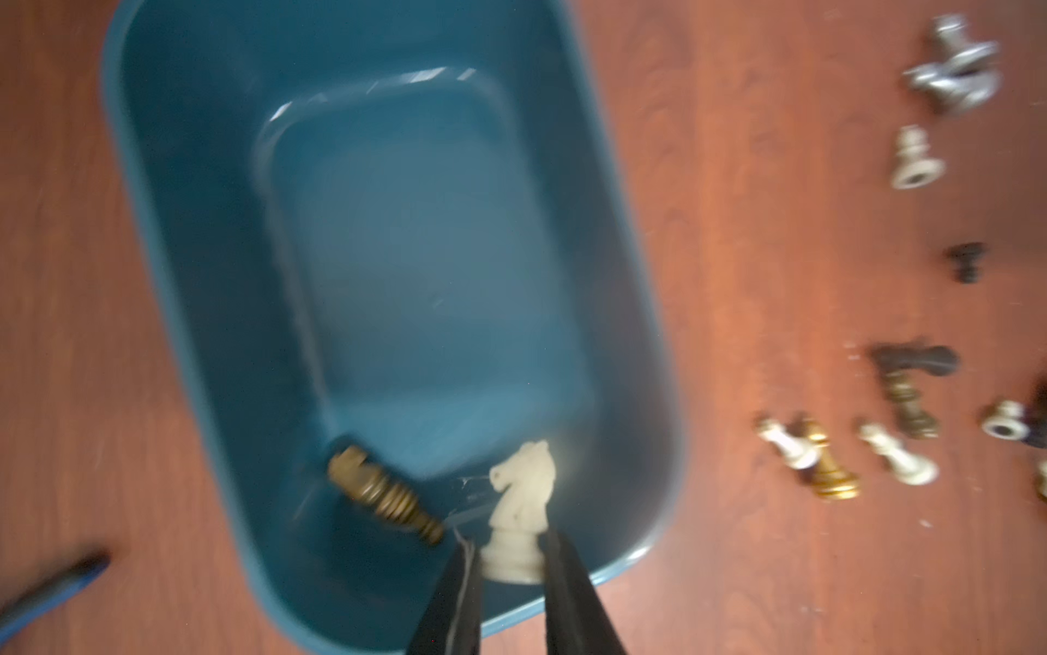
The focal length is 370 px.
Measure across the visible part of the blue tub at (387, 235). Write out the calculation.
Real size ≈ 16.4 cm
Edges: (174, 350), (628, 221)
Apparent size = sqrt((628 - 174)^2 + (350 - 221)^2) = 472 px
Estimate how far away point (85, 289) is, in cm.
17.5
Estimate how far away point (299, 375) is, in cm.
17.5
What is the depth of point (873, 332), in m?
0.23
